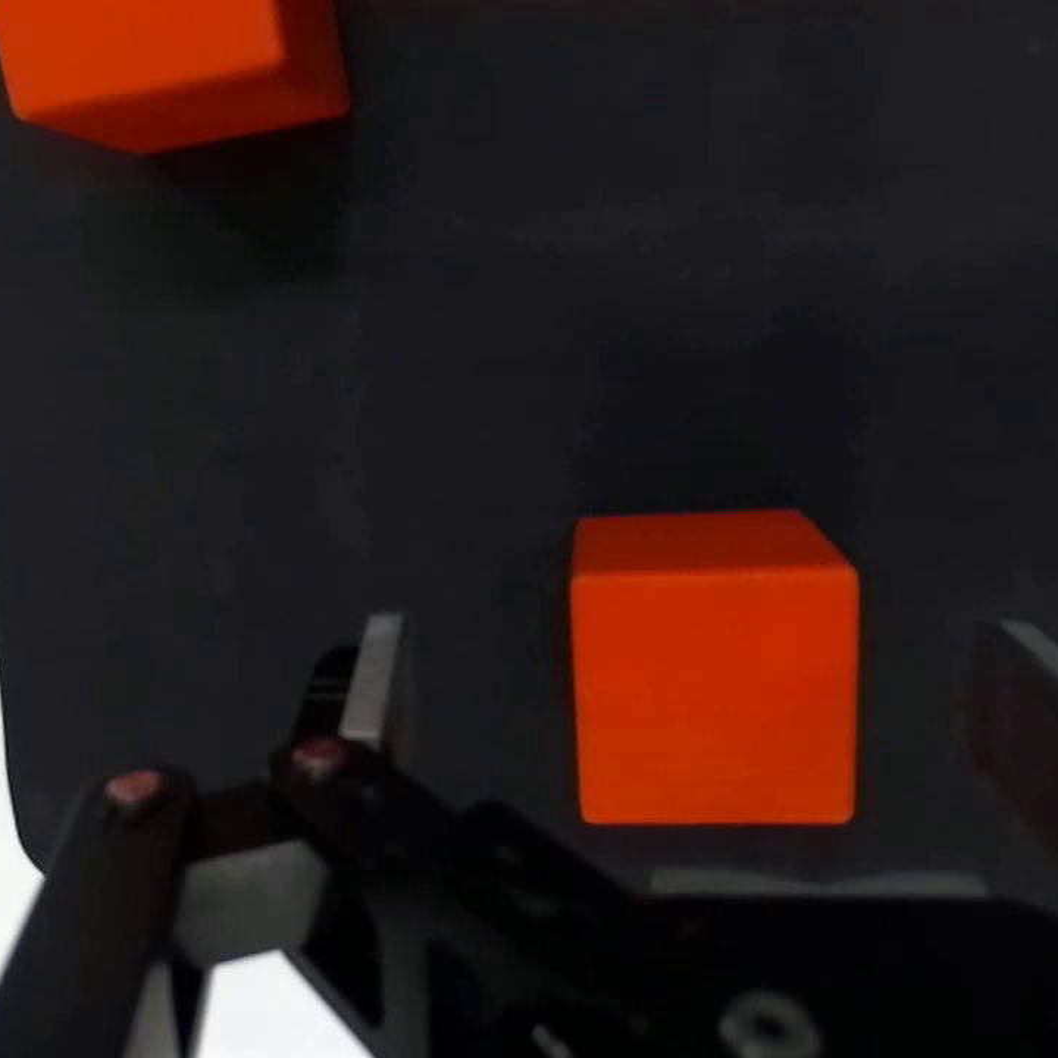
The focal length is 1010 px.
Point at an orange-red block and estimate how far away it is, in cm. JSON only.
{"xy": [714, 597], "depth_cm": 17.6}
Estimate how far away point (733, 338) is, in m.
0.216
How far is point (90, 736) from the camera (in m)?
0.259
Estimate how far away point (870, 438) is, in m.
0.218
